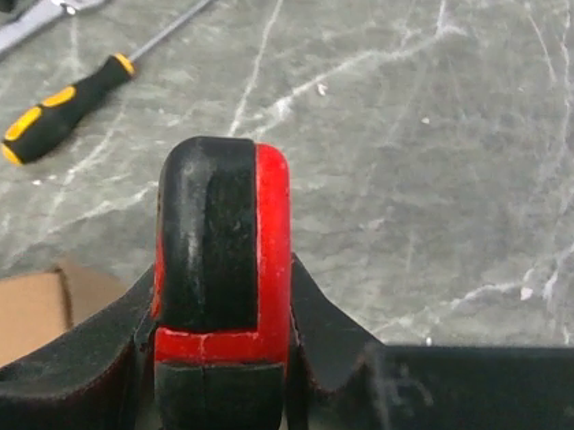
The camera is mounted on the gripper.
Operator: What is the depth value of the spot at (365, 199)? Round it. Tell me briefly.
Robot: The spot at (365, 199) appears at a camera distance of 16 inches.
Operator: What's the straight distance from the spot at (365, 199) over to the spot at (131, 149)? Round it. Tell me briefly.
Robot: The Euclidean distance from the spot at (365, 199) to the spot at (131, 149) measures 6 inches.
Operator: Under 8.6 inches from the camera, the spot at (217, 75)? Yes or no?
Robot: No
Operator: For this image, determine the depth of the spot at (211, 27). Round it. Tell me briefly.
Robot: The range from the camera to the spot at (211, 27) is 17 inches.
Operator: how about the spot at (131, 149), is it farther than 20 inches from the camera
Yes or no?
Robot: No
